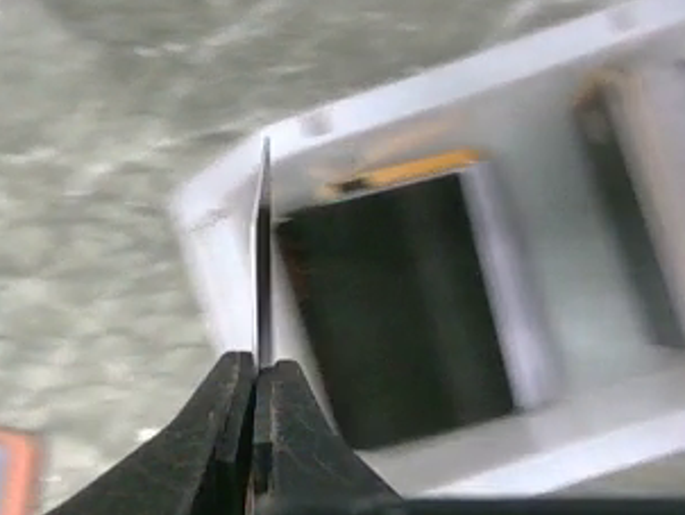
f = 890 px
The range from the camera to the point at <32, 268> is 13.2 in.
The distance from the camera to the point at <119, 252> is 13.1 in.
Relative to the camera, the point at <416, 266> sits at a depth of 12.1 in.
The direct distance between the point at <178, 341> and the point at <416, 266> works out to 3.7 in.
The point at <438, 214> is at a depth of 12.1 in.
